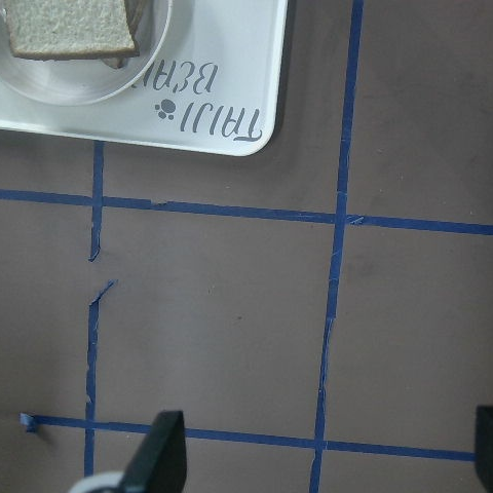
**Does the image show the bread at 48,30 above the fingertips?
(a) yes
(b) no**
a

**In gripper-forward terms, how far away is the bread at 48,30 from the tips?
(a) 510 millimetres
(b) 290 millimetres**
b

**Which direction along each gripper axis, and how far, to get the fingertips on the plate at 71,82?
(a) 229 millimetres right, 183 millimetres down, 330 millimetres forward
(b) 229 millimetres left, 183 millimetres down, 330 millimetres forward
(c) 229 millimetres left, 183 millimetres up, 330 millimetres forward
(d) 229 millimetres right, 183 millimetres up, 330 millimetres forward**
c

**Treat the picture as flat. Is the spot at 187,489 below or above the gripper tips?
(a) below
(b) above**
a

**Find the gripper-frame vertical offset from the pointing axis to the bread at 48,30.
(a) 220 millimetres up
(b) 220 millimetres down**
a

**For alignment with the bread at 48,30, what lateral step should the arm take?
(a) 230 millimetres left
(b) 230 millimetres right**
a

